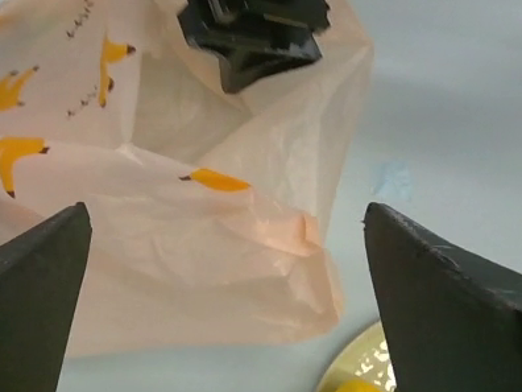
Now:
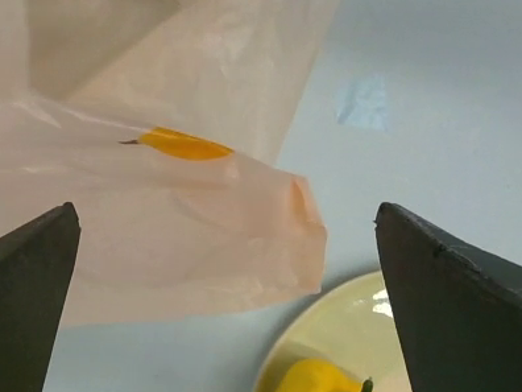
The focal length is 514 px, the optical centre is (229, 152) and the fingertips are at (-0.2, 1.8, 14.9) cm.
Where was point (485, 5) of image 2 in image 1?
[482, 107]
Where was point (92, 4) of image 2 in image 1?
[190, 115]
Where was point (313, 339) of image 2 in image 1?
[357, 368]
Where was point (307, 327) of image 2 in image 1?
[352, 358]
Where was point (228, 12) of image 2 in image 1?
[286, 118]
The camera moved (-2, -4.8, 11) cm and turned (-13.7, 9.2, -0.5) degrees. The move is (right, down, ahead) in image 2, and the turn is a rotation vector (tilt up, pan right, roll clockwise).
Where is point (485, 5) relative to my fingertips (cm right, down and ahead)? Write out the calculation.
Same point in image 1: (482, 107)
Lens distortion: small
With the camera's turn undone = (482, 107) rotated by (13.7, -9.2, 0.5) degrees = (396, -13)
Parallax in x = 396 - 485 = -89 px
Pixels from centre = 396 - 229 = 167 px
Depth = (focal length * move right - pixels from centre * move ahead) / parallax = (514 * (-2) - 167 * 11) / (-89) = (-1028 - 1837) / (-89) = -2865 / (-89) = 32.2 cm
Right of the camera: about 16.3 cm
Down from the camera: about -9.3 cm
From the fingertips = (right, down, depth) - fingertips = (16.3, -9.3, 32.2) - (-0.2, 1.8, 14.9) = (16.5, -11.1, 17.3) cm
Would closing now pinch that exact spot? no
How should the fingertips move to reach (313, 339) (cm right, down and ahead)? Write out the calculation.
Same point in image 1: (357, 368)
Lens distortion: small
With the camera's turn undone = (357, 368) rotated by (13.7, -9.2, 0.5) degrees = (265, 231)
Parallax in y = 231 - 339 = -108 px
Pixels from centre = 231 - 152 = 79 px
Depth = (focal length * move down - pixels from centre * move ahead) / parallax = (514 * (-4.8) - 79 * 11) / (-108) = (-2467.2 - 869) / (-108) = -3336.2 / (-108) = 30.9 cm
Right of the camera: about 5.1 cm
Down from the camera: about 11.4 cm
From the fingertips = (right, down, depth) - fingertips = (5.1, 11.4, 30.9) - (-0.2, 1.8, 14.9) = (5.3, 9.6, 16.0) cm
Would closing now pinch that exact spot? no
